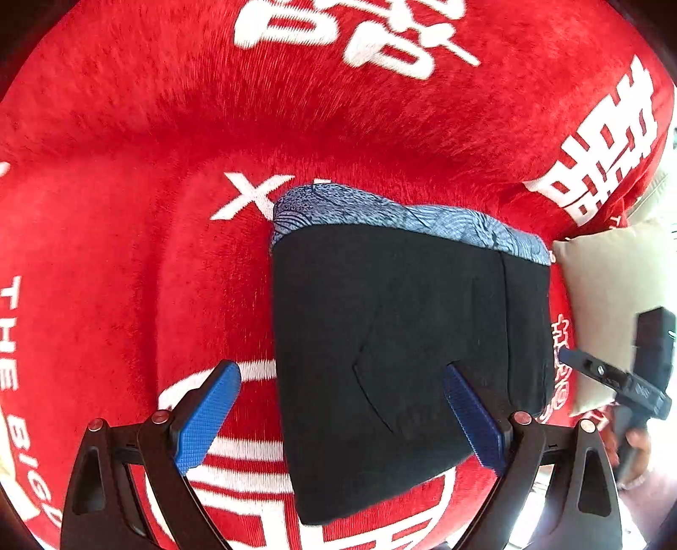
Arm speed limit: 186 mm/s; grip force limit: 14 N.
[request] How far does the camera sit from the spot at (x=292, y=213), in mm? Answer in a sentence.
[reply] From where the picture was taken, the spot at (x=292, y=213) is about 156 mm away.
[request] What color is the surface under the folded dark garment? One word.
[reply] Red
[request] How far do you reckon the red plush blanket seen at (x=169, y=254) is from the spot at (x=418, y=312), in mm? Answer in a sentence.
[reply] In the real scene, the red plush blanket seen at (x=169, y=254) and the spot at (x=418, y=312) are separated by 197 mm, point to point.
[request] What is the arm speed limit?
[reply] 186 mm/s
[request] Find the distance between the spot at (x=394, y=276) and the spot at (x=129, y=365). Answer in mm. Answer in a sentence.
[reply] The spot at (x=129, y=365) lies at a distance from the spot at (x=394, y=276) of about 207 mm.
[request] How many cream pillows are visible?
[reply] There is one cream pillow.
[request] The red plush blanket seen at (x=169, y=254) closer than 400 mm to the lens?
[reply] yes
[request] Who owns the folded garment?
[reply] I can't tell from the photo who owns it.
